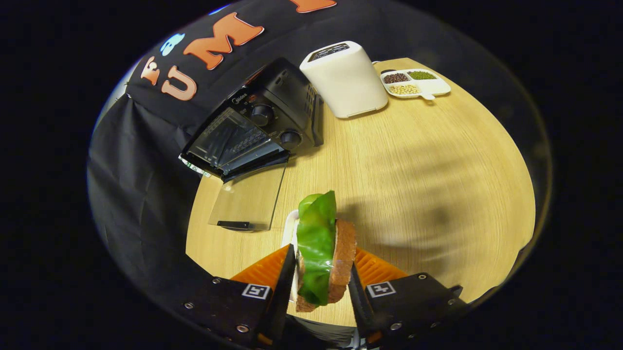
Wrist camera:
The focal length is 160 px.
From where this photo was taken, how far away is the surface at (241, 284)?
Looks like 64 millimetres.
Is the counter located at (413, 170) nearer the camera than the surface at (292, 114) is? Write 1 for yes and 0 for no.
1
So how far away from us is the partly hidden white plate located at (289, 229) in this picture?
212 millimetres.
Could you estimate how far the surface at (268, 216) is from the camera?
Maybe 305 millimetres.
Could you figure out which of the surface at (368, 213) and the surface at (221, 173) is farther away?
The surface at (221, 173) is further away.
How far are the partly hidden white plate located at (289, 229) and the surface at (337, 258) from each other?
It comes to 124 millimetres.
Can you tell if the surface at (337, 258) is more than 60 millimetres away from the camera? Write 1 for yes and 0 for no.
1
